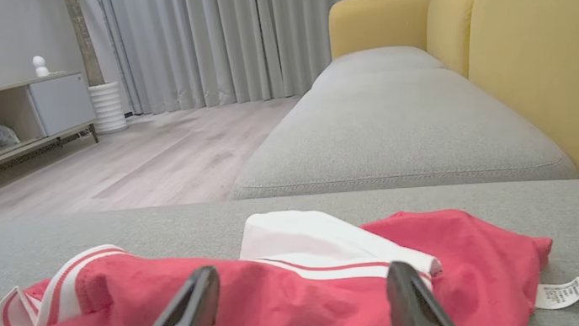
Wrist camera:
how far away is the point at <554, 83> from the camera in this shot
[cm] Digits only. 77.1
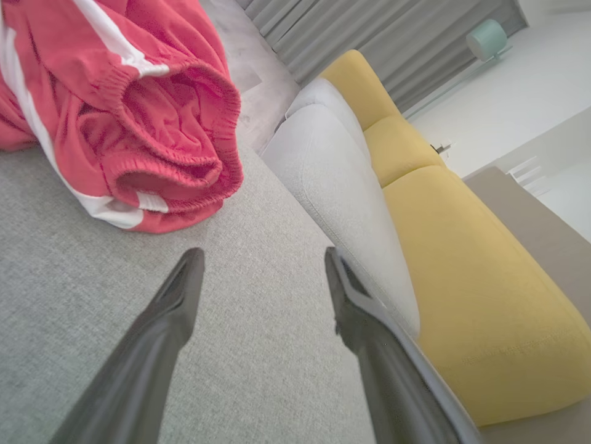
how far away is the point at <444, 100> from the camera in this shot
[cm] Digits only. 303.2
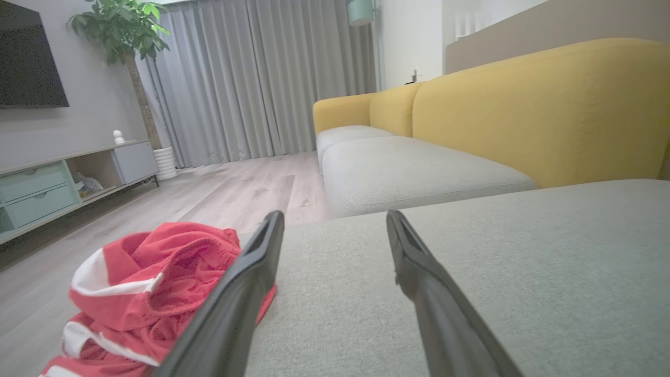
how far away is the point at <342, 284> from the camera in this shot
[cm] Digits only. 30.0
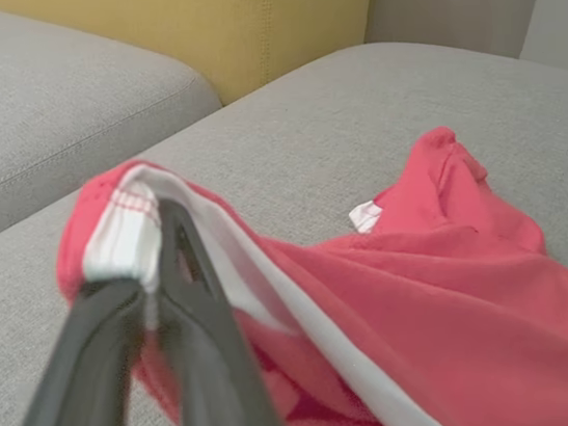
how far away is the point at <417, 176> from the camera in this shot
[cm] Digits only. 33.8
